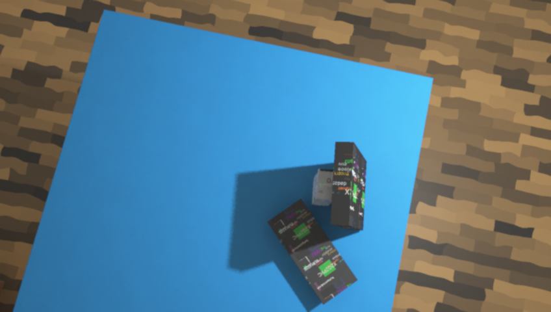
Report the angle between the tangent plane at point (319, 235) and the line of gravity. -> 90 degrees
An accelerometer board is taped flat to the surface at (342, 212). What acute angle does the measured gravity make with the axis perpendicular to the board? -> 16 degrees
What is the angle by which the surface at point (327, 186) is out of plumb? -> 90 degrees
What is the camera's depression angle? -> 80 degrees
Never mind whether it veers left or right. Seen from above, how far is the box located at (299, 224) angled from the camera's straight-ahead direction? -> 30 degrees
